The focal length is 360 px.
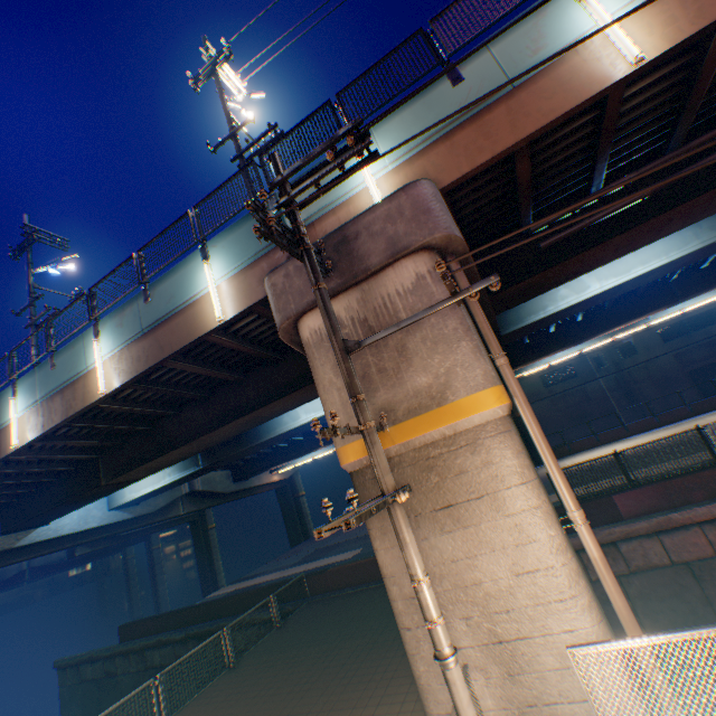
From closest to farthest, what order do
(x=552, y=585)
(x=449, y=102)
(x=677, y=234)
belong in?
(x=552, y=585) → (x=449, y=102) → (x=677, y=234)

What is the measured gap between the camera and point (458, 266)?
6840 mm

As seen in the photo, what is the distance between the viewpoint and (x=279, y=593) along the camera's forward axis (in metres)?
17.1

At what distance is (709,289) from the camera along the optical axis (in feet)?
71.8

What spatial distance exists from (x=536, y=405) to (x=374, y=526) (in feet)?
138

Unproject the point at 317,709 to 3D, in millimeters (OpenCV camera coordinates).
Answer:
(-896, 7720, 7855)

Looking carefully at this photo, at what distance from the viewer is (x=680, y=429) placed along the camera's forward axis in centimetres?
2511

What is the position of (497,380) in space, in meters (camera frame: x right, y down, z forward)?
(2.32, 0.38, 5.95)

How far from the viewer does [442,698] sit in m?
5.48

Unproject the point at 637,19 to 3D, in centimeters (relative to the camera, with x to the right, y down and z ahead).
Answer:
(498, -604, 639)

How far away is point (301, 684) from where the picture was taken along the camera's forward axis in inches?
361

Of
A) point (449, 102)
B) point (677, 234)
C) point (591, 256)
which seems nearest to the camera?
point (449, 102)

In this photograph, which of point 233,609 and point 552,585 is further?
point 233,609

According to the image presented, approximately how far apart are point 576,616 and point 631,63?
9.02 m

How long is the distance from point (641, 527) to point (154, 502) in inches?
1131

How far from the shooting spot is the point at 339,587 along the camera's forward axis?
15945 millimetres

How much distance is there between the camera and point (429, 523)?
5938 mm

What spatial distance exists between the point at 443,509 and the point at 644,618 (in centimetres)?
1119

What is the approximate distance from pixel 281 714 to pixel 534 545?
24.6 feet

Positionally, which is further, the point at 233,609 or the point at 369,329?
the point at 233,609

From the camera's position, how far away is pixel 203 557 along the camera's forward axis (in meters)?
46.0

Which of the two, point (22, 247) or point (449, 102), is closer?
point (449, 102)

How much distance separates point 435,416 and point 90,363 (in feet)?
38.0
